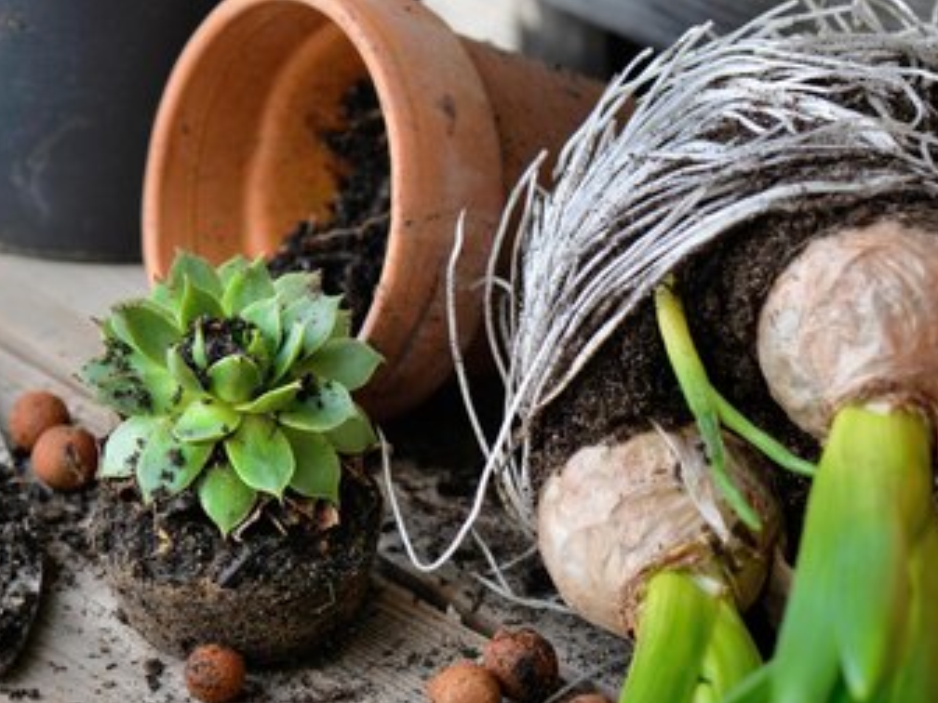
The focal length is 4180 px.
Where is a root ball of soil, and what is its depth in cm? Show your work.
Location: (241, 570)
Edges: (101, 564), (369, 573)
Size in pixels = √((369 − 101)² + (573 − 564)²) = 268 px
Real size ≈ 6.3 cm
Depth = focal length × real size / size in pixels = 4180 × 6.3 / 268 = 98.3 cm
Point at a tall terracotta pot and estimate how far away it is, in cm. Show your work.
Location: (288, 174)
Edges: (171, 79), (501, 207)
Size in pixels = √((501 − 171)² + (207 − 79)²) = 354 px
Real size ≈ 9.0 cm
Depth = focal length × real size / size in pixels = 4180 × 9.0 / 354 = 106.3 cm
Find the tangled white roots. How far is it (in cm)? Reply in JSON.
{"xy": [713, 177], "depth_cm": 96.8}
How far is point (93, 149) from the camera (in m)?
1.135
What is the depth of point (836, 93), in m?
0.976
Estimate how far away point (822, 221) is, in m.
0.955
